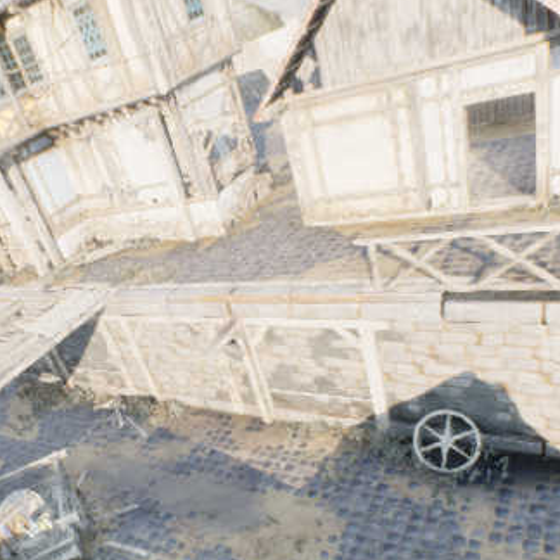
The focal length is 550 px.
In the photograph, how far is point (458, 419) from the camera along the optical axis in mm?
11235

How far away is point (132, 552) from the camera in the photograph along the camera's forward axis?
411 inches

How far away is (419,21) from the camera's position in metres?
11.6

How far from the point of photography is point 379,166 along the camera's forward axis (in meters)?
13.3

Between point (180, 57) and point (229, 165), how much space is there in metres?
3.27

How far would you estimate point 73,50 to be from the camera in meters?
14.4

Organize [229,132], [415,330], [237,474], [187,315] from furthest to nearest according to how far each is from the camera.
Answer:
[229,132], [187,315], [237,474], [415,330]

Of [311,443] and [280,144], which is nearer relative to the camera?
[311,443]

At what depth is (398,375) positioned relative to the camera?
1131 centimetres

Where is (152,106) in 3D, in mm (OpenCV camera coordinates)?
(-3347, -4366, 14577)

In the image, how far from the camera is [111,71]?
14225mm

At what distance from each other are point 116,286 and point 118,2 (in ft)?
21.4

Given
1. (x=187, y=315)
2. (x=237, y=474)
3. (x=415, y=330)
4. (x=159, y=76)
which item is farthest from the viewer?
(x=159, y=76)

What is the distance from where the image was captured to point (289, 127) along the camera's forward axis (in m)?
13.6

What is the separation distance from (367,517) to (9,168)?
43.3 feet

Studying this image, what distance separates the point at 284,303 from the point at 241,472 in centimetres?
392

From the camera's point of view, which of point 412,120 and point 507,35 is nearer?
point 507,35

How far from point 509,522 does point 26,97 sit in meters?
15.5

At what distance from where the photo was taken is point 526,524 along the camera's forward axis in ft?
31.5

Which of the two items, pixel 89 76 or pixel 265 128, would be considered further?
pixel 265 128

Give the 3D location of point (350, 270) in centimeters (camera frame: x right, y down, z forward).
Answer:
(134, -11, 1201)

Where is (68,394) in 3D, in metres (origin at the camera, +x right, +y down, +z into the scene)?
(-6.68, 3.62, 16.28)

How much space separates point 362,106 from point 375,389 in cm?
595
